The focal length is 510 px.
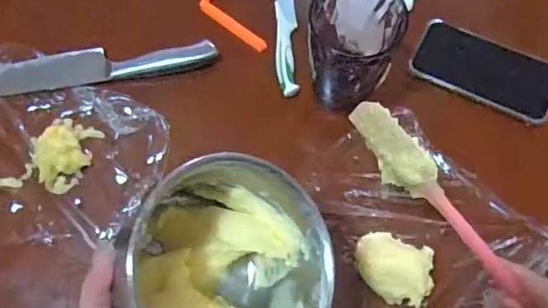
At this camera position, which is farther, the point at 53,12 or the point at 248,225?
the point at 53,12

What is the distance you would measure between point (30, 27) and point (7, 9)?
3.5 centimetres

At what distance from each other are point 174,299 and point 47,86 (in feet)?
1.122

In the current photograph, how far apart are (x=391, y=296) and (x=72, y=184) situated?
34.2cm

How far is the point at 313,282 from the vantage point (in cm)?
34.5

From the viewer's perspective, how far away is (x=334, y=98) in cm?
54.6

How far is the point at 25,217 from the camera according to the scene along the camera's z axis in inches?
20.44

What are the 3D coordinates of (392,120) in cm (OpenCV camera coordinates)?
(8.9, -2.5, 38.9)

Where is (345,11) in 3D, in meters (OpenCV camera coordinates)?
(0.073, -0.146, 0.523)

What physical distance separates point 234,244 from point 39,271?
0.254 metres

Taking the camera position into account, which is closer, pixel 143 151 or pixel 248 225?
pixel 248 225

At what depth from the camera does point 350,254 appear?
0.498 meters

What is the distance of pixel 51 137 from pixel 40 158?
1.01 inches

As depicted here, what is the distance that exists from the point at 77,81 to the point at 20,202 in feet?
0.484

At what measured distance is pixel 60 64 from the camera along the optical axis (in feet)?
1.847

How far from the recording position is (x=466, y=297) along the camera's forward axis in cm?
48.9

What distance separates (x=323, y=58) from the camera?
537 millimetres

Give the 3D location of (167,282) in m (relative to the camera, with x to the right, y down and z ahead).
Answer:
(-0.074, 0.089, 0.348)

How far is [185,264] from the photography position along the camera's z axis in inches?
13.98

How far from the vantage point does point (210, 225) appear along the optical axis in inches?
14.85

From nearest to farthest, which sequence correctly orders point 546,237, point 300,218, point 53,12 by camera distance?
point 300,218 → point 546,237 → point 53,12

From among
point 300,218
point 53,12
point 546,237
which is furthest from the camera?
point 53,12

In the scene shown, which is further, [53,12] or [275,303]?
[53,12]
